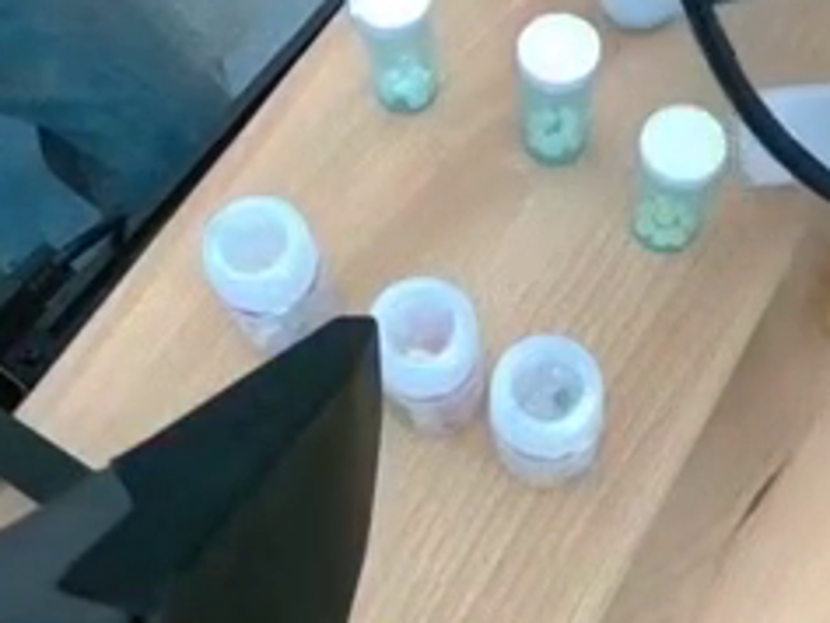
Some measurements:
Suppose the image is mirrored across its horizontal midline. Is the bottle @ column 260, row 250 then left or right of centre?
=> left
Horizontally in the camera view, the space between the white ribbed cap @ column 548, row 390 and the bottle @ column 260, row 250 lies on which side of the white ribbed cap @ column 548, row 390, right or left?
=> left
